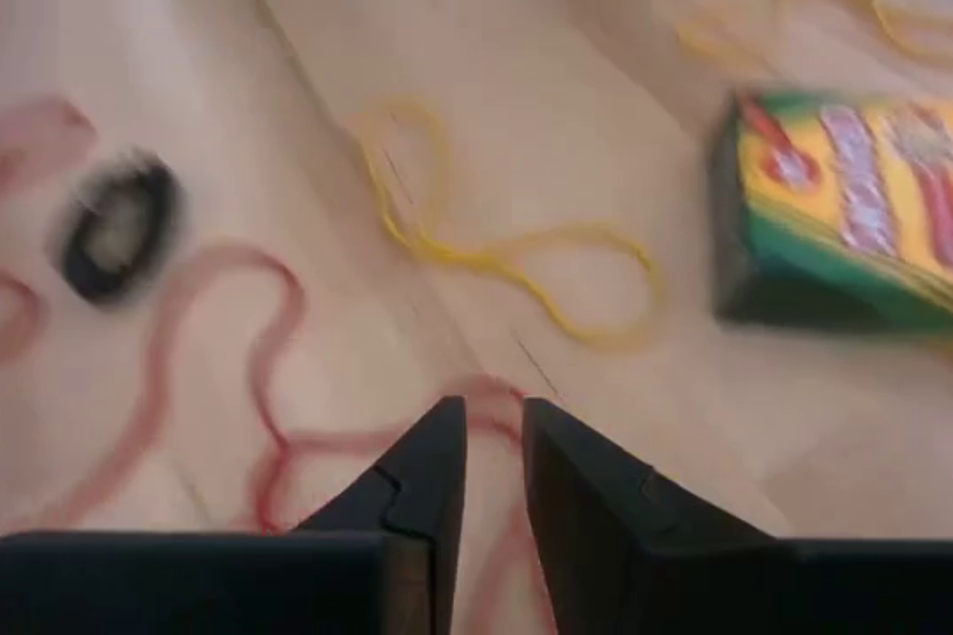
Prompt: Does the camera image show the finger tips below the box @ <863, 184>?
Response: yes

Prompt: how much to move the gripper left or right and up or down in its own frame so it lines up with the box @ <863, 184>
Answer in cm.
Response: right by 10.4 / up by 3.6

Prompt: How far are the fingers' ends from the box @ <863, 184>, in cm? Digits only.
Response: 12.7

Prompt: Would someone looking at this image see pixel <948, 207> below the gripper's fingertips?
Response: no

